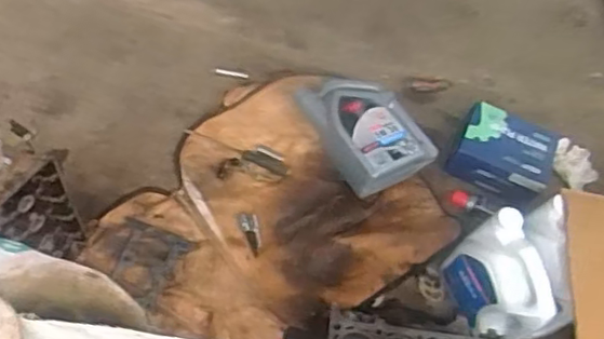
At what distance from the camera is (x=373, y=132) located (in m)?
1.48

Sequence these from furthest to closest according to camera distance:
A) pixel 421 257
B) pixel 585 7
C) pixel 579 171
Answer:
pixel 585 7, pixel 579 171, pixel 421 257

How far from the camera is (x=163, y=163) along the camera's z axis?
4.945ft

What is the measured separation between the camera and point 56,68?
1564 millimetres

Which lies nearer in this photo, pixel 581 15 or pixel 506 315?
pixel 506 315

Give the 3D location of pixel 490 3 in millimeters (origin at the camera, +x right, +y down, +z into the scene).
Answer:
(483, -426, 1735)

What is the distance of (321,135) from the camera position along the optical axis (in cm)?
154.6

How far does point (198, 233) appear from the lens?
1.45 meters

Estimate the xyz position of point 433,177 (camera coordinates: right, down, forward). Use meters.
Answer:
(0.307, 0.019, 1.573)

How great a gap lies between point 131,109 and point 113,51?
16.5cm

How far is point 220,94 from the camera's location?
1.59 meters

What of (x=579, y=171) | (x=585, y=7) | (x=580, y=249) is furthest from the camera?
(x=585, y=7)

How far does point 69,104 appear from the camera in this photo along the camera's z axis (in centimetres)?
154.0

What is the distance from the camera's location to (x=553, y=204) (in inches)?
50.45

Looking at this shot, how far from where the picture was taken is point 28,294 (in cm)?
34.9

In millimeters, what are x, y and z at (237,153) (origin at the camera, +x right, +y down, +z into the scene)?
(-147, -36, 1528)

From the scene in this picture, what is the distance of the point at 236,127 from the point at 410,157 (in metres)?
0.40

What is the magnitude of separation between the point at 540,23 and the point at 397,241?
72.8 cm

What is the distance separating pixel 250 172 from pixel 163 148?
7.98 inches

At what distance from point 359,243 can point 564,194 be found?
1.423 ft

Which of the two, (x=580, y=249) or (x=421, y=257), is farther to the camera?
(x=421, y=257)

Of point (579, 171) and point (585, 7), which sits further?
point (585, 7)

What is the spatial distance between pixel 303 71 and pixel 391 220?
0.43m
